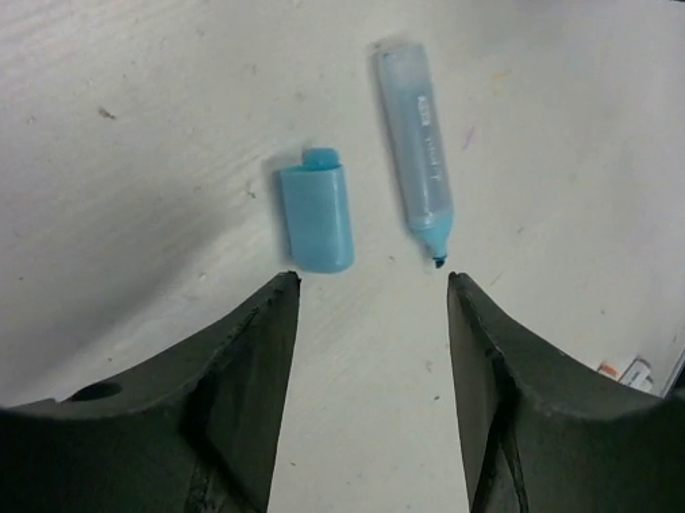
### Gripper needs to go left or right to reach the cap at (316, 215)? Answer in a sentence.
I'm going with left.

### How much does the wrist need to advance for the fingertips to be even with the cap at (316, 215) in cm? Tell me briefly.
4.0 centimeters in the pointing direction.

